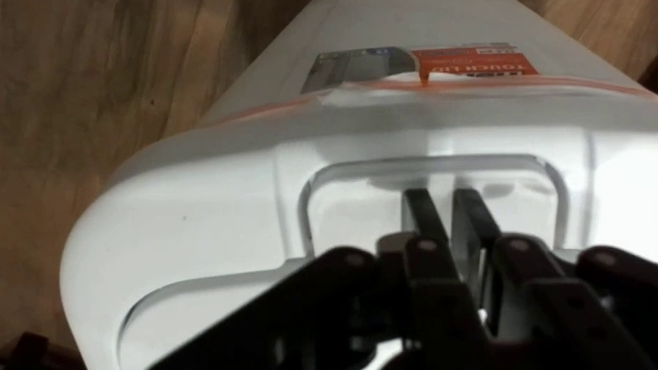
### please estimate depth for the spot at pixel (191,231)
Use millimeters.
Roughly 181 millimeters.

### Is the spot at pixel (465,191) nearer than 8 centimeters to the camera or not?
Nope

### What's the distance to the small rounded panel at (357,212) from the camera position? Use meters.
It's about 0.170 meters away.

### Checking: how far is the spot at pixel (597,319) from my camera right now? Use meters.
0.092 meters, roughly.

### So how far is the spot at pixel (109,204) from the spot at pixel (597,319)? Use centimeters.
Straight line: 15.6 centimeters.

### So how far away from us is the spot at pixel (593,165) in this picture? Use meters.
Roughly 0.157 meters.

